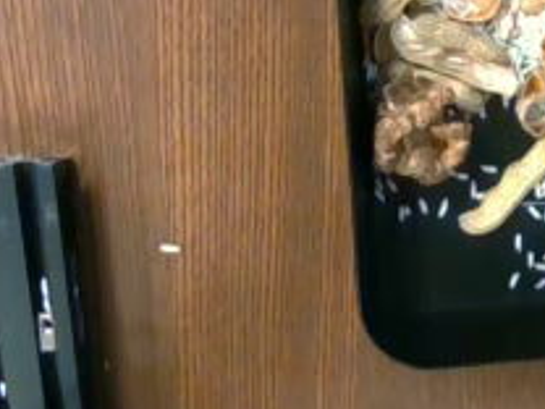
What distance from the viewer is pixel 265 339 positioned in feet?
1.097

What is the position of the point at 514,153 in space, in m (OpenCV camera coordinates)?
(0.091, -0.020, 0.314)

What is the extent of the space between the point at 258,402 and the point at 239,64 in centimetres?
13.0

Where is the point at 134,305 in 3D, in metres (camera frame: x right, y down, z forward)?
(-0.051, 0.039, 0.335)

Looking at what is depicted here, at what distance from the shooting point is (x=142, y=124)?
12.70 inches

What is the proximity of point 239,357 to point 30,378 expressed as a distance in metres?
0.076

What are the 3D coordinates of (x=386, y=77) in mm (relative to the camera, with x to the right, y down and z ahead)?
(41, -45, 307)

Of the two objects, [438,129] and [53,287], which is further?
[53,287]

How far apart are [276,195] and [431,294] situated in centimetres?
7.0

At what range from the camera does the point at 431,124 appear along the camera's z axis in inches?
11.60

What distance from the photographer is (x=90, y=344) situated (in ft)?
1.087

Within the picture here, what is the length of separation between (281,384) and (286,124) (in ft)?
0.332

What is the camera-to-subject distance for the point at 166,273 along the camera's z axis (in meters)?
0.332

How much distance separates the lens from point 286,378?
13.25 inches

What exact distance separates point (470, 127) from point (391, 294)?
70 millimetres

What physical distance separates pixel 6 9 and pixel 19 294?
0.322 feet

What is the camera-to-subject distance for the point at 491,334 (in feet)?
1.034

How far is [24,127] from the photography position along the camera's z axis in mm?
326

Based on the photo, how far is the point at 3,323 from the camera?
32.1 cm
